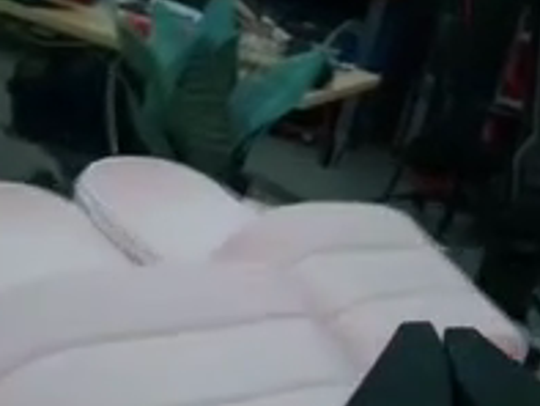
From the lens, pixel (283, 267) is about 25 cm away.
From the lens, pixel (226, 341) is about 21 cm away.
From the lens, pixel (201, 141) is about 62 cm away.
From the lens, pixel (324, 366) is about 22 cm away.
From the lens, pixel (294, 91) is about 65 cm away.
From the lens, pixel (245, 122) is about 65 cm away.
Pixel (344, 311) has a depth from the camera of 26 cm.
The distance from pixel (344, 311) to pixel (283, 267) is 2 cm.
